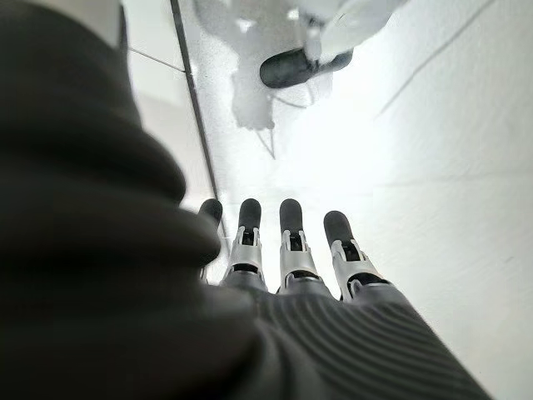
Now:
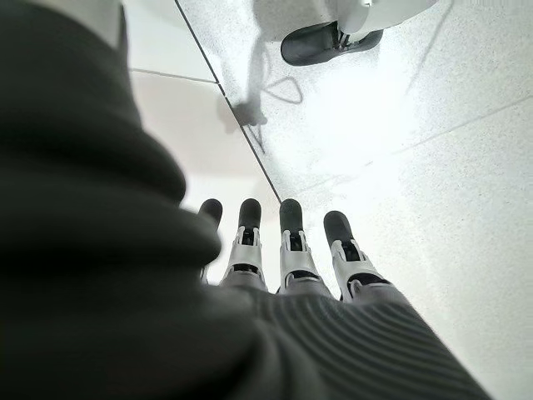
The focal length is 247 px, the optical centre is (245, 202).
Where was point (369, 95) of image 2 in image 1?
[330, 128]
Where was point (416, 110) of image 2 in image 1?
[367, 155]
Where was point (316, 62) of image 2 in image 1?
[292, 83]
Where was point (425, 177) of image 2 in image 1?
[360, 219]
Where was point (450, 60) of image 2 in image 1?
[408, 119]
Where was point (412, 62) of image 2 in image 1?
[375, 109]
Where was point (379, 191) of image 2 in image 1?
[317, 219]
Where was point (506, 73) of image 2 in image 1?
[453, 145]
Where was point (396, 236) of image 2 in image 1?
[322, 265]
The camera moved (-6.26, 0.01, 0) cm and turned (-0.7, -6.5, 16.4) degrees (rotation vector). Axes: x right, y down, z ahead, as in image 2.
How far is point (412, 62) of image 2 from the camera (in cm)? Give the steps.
Match in image 1: (375, 109)
Lens distortion: small
Corrected for the turn = (375, 109) rotated by (0.7, 6.5, -16.4) degrees = (378, 60)
Shift in x = 378 − 412 = -34 px
Pixels from centre = 378 − 245 = 133 px
Depth = (focal length × move right − pixels from centre × move ahead) / shift = (247 × (-6.26) − 133 × 0) / (-34) = (-1546.22 − 0) / (-34) = -1546.22 / (-34) = 45.5 cm
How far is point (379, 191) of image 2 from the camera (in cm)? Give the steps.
Match in image 1: (317, 219)
Lens distortion: small
Corrected for the turn = (317, 219) rotated by (0.7, 6.5, -16.4) degrees = (350, 191)
Shift in x = 350 − 379 = -29 px
Pixels from centre = 350 − 245 = 105 px
Depth = (focal length × move right − pixels from centre × move ahead) / shift = (247 × (-6.26) − 105 × 0) / (-29) = (-1546.22 − 0) / (-29) = -1546.22 / (-29) = 53.3 cm
